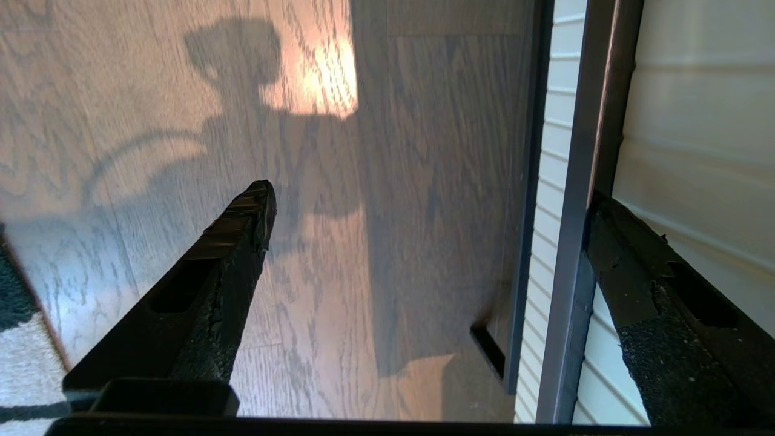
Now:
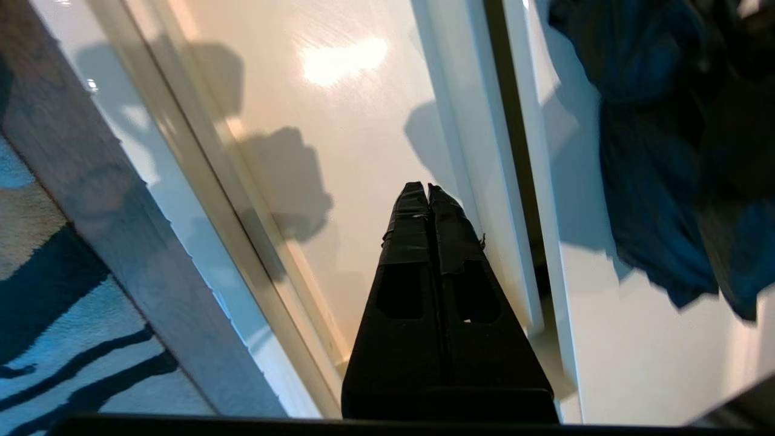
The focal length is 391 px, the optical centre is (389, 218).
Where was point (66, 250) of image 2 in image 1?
out of view
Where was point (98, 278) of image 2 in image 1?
[18, 316]
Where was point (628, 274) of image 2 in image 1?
out of view
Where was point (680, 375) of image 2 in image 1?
out of view
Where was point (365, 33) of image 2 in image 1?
out of view
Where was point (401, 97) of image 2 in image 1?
out of view
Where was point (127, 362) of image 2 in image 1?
out of view
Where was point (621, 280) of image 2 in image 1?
out of view
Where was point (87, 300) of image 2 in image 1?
out of view
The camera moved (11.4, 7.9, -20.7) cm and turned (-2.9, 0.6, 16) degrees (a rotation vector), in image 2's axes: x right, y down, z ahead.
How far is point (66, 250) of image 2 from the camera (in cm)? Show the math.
In image 1: out of view, so can't triangulate
Depth by eye ≈ 55.5 cm
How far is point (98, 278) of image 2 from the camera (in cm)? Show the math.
In image 1: (18, 316)
Lens distortion: small
With the camera's turn undone = (18, 316) rotated by (2.9, -0.6, -16) degrees = (55, 394)
Parallax in y = 394 - 278 = 116 px
Pixels from centre = 394 - 218 = 176 px
Depth = (focal length × move down - pixels from centre × move ahead) / parallax = (391 × 7.9 - 176 × (-20.7)) / 116 = (3088.9 - (-3643.2)) / 116 = 6732.1 / 116 = 58.0 cm
